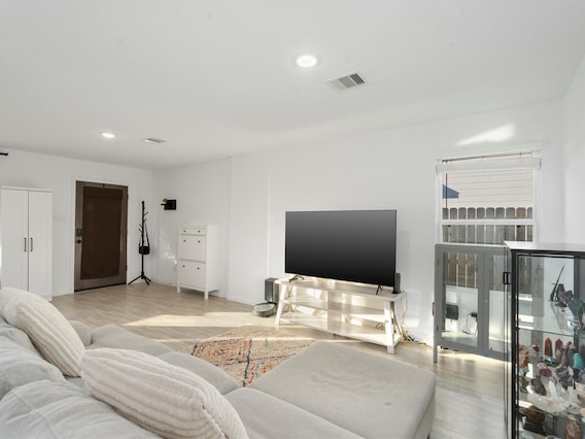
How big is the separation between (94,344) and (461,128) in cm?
381

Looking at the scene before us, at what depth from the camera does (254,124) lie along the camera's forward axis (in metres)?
3.67

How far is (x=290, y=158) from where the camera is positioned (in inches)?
187

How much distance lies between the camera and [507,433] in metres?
1.98

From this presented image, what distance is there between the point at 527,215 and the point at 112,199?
6.84 m

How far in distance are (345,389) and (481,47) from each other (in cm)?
224

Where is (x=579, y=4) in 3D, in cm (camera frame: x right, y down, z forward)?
(149, -111, 162)

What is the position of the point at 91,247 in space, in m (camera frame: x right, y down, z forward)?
(-3.85, 0.54, 6.22)

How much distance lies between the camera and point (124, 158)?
5.75 m

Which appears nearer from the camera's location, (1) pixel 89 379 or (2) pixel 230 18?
(1) pixel 89 379

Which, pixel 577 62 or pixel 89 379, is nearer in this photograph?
pixel 89 379

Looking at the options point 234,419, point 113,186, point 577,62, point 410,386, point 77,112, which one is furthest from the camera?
point 113,186

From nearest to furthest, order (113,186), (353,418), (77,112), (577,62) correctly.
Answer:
(353,418), (577,62), (77,112), (113,186)

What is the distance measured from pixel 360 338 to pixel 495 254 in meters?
1.59

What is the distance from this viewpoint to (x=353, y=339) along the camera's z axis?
12.2 ft

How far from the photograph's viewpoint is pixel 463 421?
2.15 metres

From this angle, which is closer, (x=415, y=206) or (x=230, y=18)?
(x=230, y=18)

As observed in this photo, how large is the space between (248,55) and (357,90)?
39.7 inches

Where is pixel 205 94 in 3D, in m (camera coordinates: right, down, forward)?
(-0.76, -1.10, 2.83)

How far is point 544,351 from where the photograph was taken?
1.70 meters

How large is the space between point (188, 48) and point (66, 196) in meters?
5.10

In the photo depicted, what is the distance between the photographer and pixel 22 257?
502cm

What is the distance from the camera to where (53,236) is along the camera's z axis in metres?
5.64
